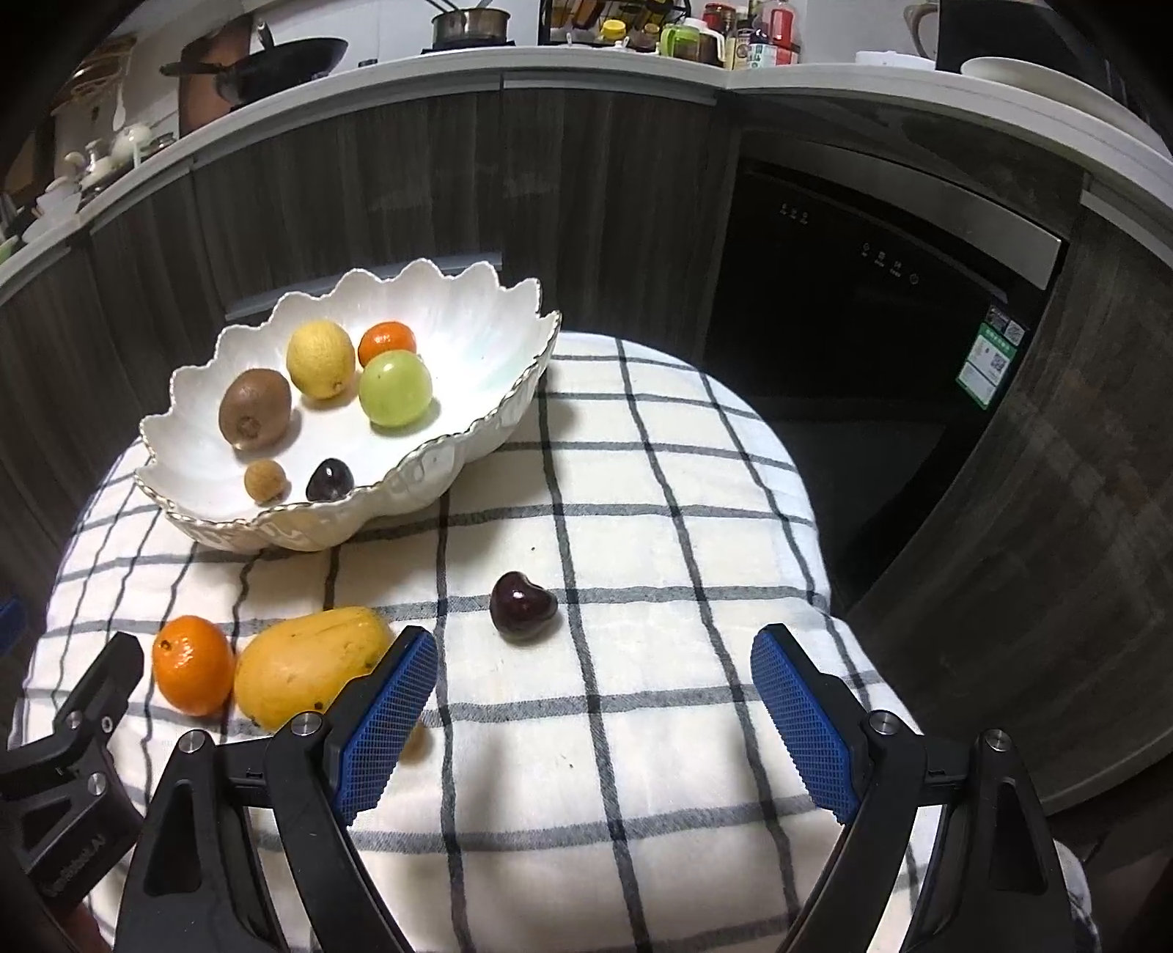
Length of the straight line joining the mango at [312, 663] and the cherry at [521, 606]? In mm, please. 89
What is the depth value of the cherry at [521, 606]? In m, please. 0.179
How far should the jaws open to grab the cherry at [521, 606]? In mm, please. 25
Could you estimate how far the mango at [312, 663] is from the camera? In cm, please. 14.1
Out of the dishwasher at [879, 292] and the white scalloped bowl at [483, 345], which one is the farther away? dishwasher
